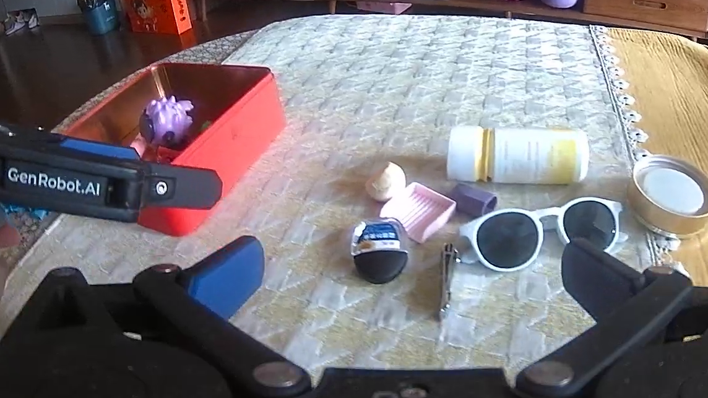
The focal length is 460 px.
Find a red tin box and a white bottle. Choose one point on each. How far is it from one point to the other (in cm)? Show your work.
Red tin box: at (113, 123), depth ≈ 43.4 cm
White bottle: at (481, 154), depth ≈ 35.1 cm
Difference across the image ≈ 38.7 cm
Depth difference = 43.4 - 35.1 = 8.3 cm
Total distance = sqrt(difference across the image^2 + depth difference^2) = sqrt(38.7^2 + 8.3^2) = 39.6 cm
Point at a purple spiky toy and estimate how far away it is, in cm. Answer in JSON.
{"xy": [164, 123], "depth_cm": 40.9}
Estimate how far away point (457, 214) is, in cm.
34.6
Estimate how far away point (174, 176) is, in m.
0.18
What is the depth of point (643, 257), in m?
0.29
